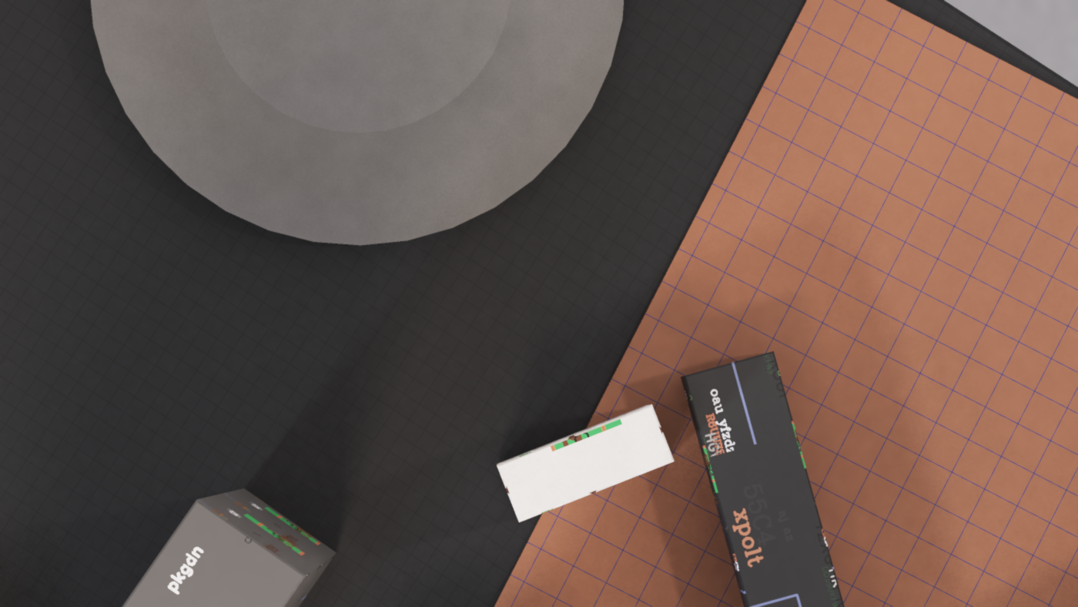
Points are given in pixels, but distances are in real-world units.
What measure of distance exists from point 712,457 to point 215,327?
0.777ft

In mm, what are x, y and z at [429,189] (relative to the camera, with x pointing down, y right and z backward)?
(-52, -50, -1876)

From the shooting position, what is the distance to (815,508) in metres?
1.846

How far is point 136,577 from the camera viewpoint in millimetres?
1882

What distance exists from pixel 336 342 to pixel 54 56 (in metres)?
0.185

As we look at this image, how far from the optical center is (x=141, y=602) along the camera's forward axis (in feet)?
5.218

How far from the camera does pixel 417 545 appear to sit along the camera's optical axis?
6.178 ft

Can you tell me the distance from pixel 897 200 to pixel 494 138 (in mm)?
187

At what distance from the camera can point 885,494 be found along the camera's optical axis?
1.883 meters

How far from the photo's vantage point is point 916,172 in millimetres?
1888

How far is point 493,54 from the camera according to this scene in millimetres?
1886

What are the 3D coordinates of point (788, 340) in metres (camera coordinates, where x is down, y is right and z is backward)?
(0.017, 0.115, -1.885)

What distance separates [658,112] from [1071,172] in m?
0.192

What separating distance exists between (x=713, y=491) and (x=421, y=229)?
0.585ft

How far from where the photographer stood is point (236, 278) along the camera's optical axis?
6.188 feet

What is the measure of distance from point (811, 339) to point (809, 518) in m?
0.089

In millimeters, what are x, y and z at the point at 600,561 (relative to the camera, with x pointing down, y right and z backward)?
(118, 28, -1881)

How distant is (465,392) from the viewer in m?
1.885
